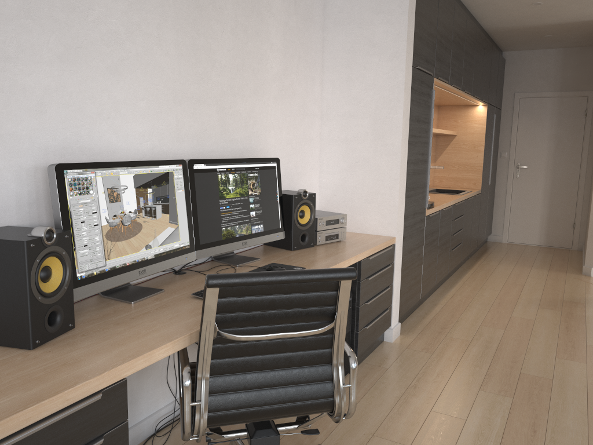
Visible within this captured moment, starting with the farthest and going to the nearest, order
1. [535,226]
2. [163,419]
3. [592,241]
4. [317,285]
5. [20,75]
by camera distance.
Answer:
1. [535,226]
2. [592,241]
3. [163,419]
4. [20,75]
5. [317,285]

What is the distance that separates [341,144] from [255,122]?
869 millimetres

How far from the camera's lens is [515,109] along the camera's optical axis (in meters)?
7.21

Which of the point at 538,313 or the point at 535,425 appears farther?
the point at 538,313

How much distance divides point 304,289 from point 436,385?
5.74 feet

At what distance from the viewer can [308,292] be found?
1607mm

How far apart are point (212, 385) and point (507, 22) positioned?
17.5 feet

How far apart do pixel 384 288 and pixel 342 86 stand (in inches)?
55.5

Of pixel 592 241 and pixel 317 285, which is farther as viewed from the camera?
pixel 592 241

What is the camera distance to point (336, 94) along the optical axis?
359cm

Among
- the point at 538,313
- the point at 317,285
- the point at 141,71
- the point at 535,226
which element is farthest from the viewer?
the point at 535,226

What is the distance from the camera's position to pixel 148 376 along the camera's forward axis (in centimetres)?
237

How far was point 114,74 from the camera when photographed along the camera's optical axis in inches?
80.5

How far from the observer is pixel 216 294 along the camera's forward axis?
1497mm

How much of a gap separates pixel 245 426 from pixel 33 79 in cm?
143

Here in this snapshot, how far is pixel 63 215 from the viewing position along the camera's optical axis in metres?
1.70

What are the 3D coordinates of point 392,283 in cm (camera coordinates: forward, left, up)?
(353, -66, -42)

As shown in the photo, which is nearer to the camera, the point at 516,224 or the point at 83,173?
the point at 83,173

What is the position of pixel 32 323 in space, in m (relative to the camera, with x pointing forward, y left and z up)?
(1.50, 0.77, -0.29)

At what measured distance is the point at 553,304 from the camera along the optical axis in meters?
4.57

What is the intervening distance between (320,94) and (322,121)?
0.62 ft

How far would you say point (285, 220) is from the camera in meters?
2.98

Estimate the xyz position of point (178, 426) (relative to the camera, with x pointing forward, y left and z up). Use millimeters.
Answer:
(2483, 570, -987)
